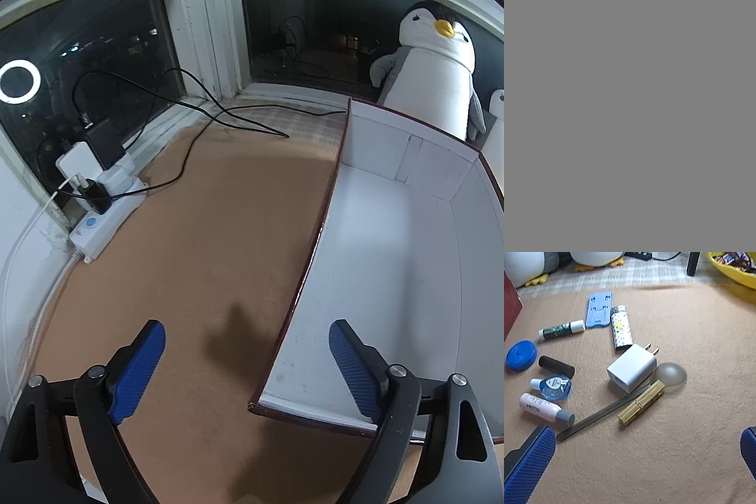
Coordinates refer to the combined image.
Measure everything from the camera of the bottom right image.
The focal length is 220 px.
> Which of the blue stand at [598, 309] or the white charger at [631, 367] is the shorter distance from the camera?
The white charger is nearer.
> How broad is the white charger at [631, 367]?
5.3 cm, roughly.
